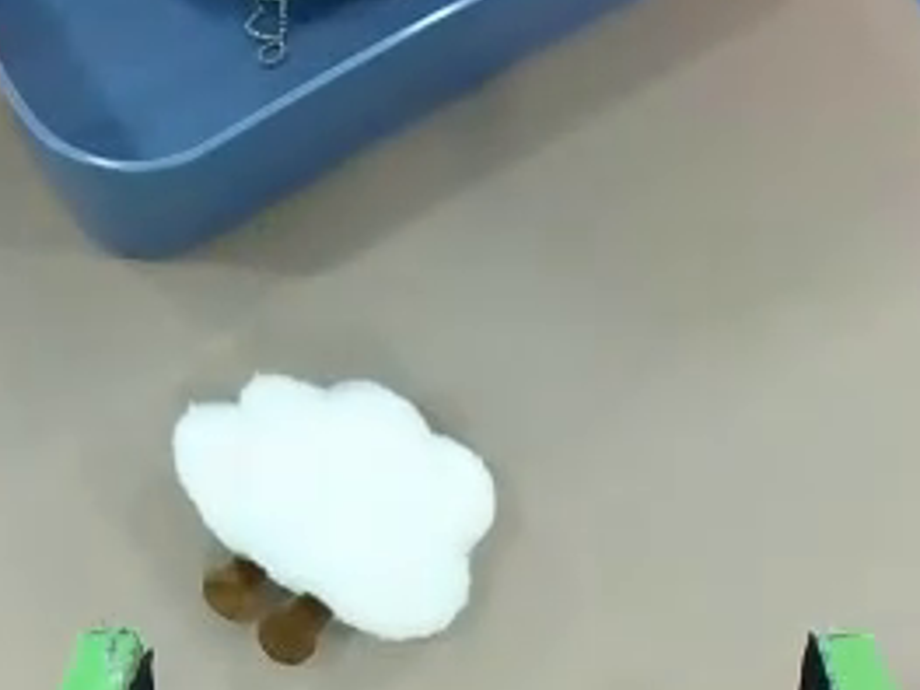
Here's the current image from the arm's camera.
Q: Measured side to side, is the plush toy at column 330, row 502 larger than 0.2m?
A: No.
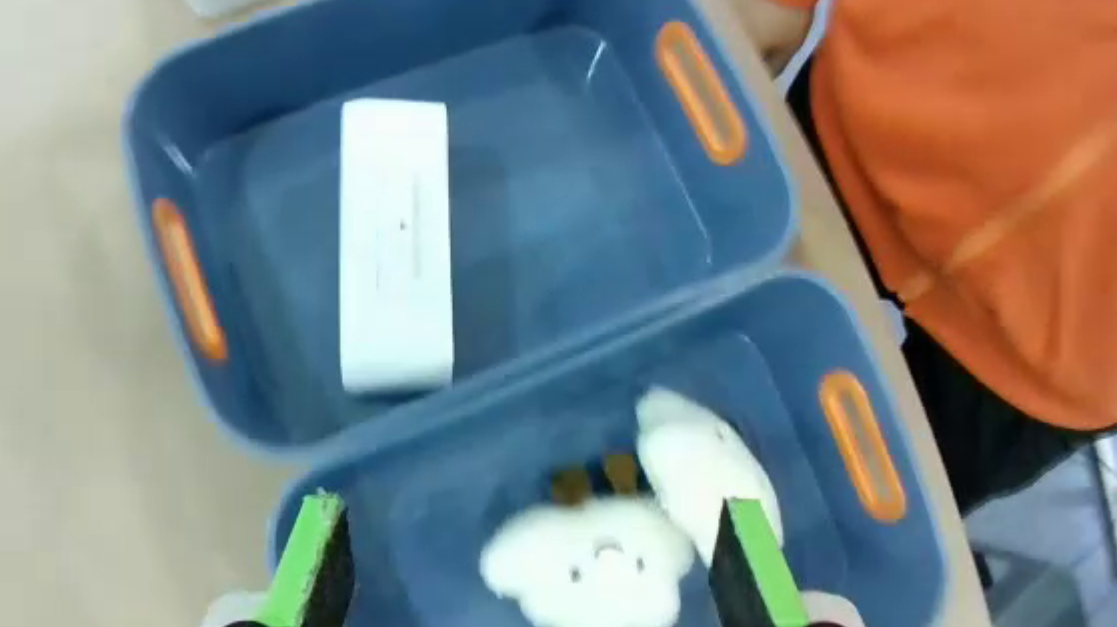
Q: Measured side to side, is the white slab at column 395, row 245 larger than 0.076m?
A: No.
